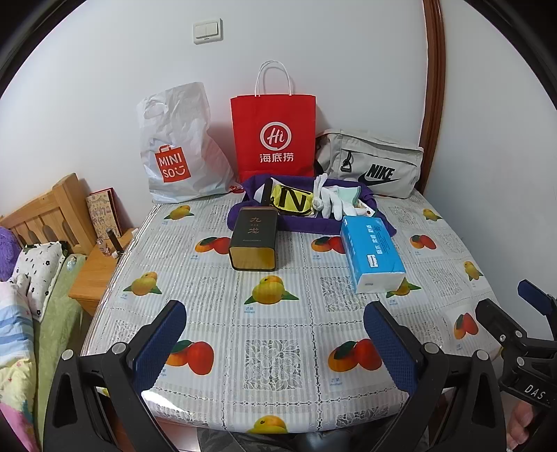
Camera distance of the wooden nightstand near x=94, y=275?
roughly 589 millimetres
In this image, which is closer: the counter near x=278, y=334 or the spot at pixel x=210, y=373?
the spot at pixel x=210, y=373
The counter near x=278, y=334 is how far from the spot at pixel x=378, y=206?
roughly 459 millimetres
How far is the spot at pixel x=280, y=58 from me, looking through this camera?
roughly 474 millimetres
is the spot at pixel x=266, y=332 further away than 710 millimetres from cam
no
